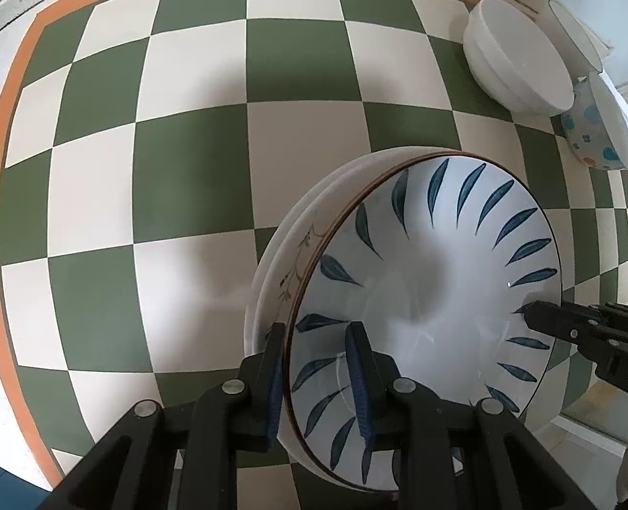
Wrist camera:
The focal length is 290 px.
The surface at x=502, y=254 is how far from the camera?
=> The camera sees the surface at x=502, y=254 at a depth of 15.7 cm.
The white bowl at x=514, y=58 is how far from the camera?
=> The camera sees the white bowl at x=514, y=58 at a depth of 14.2 cm.
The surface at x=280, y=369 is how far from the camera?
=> The camera sees the surface at x=280, y=369 at a depth of 9.5 cm.
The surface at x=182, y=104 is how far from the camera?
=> The camera sees the surface at x=182, y=104 at a depth of 15.8 cm.
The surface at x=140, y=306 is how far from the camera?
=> The camera sees the surface at x=140, y=306 at a depth of 15.4 cm.
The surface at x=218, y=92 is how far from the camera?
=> The camera sees the surface at x=218, y=92 at a depth of 16.2 cm.
